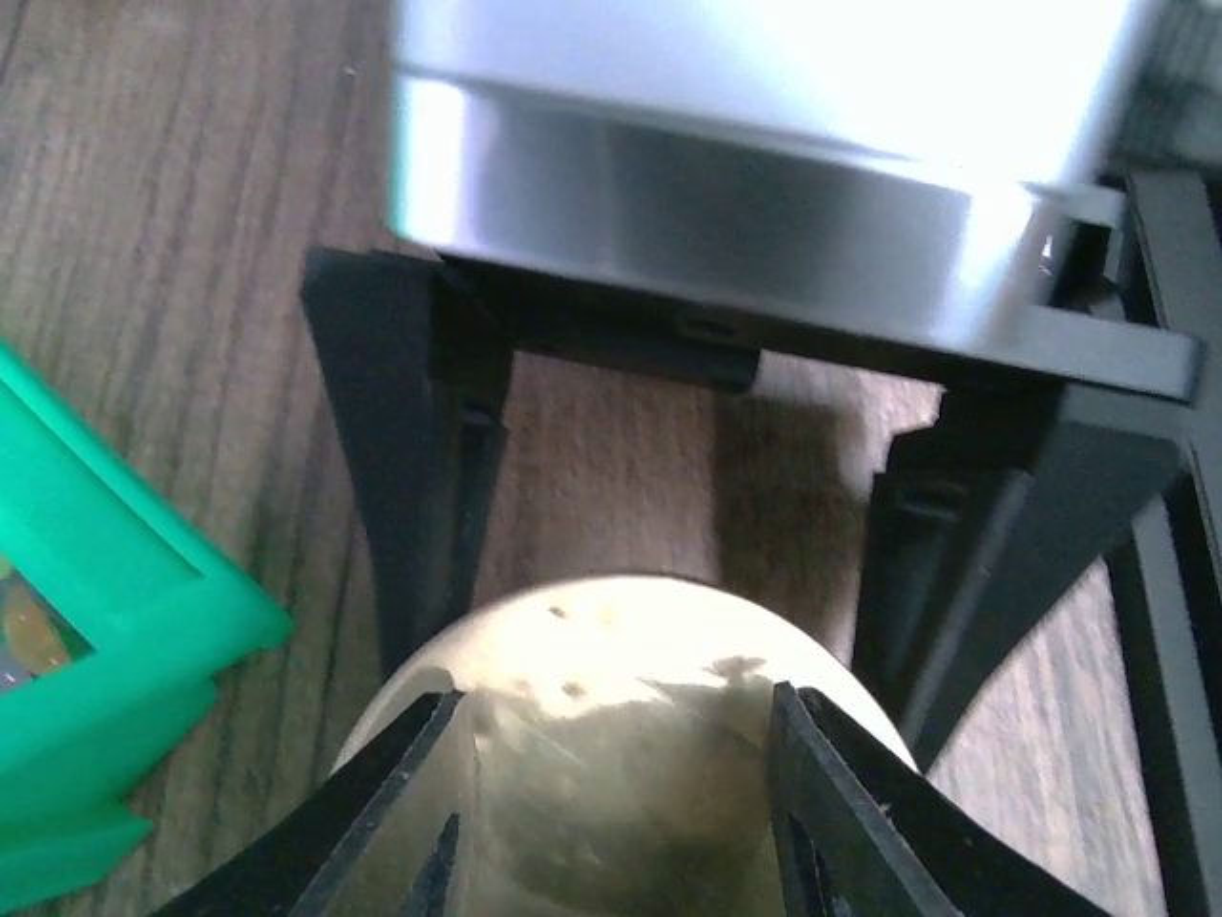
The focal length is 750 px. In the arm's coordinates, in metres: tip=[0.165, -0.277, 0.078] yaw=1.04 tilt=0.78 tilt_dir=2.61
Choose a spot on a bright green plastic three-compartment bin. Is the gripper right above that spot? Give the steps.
Bright green plastic three-compartment bin: at (125, 610)
Where the gripper would land: (623, 737)
Offset right in the picture ≈ -0.084 m
Offset up in the picture ≈ 0.021 m
Picture right, in the arm's axes = (cos(yaw), sin(yaw)) = (cos(1.04), sin(1.04)) = (0.506, 0.862)
Picture up, in the arm's axes = (-sin(yaw), cos(yaw)) = (-0.862, 0.506)
Move = offset right × picture right + offset up × picture up = -0.084 × (0.506, 0.862) + 0.021 × (-0.862, 0.506) = (-0.061, -0.062) m
New position = tip + move = (0.165, -0.277) + (-0.061, -0.062) = (0.104, -0.339) m
Length of the move = √((-0.061)² + (-0.062)²) = 0.087 m
Lined up (within 0.02 m)? 0.087 ≥ 0.02, so no
